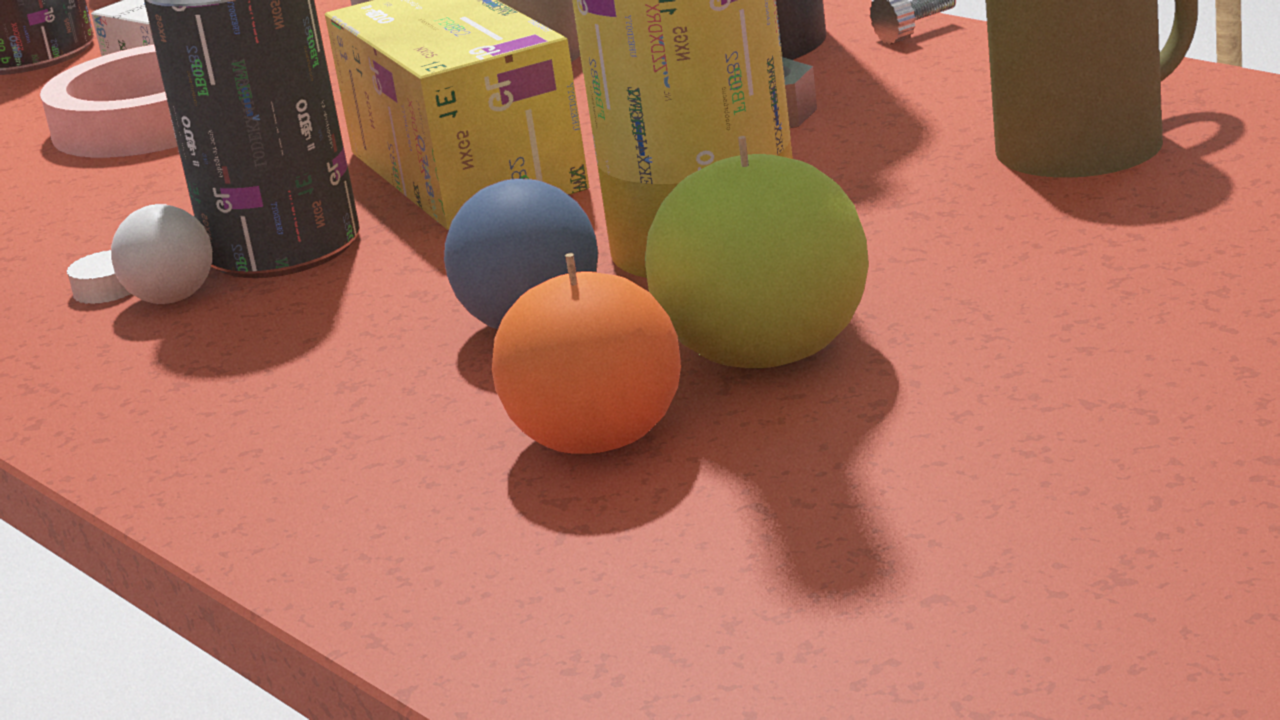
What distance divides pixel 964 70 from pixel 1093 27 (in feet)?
0.534

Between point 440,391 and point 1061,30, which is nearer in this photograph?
point 440,391

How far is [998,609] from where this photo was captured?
628 mm

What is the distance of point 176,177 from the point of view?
104.6 centimetres

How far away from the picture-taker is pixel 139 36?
47.11 inches

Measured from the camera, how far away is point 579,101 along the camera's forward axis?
3.504ft

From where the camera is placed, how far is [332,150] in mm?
914

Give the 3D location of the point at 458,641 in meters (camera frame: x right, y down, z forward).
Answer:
(-0.052, 0.081, 0.650)

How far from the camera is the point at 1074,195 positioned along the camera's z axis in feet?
2.909

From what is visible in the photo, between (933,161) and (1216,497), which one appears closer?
(1216,497)

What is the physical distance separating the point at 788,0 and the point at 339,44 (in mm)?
216

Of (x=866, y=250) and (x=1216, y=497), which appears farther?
(x=866, y=250)

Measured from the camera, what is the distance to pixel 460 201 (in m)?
0.937

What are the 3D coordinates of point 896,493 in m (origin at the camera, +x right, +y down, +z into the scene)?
(0.079, 0.041, 0.694)

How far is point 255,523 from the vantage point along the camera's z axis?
731 mm

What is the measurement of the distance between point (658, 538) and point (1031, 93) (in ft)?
0.991

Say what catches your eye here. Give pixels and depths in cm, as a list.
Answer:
- bolt [902,16]: 107.1 cm

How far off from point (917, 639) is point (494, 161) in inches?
15.01
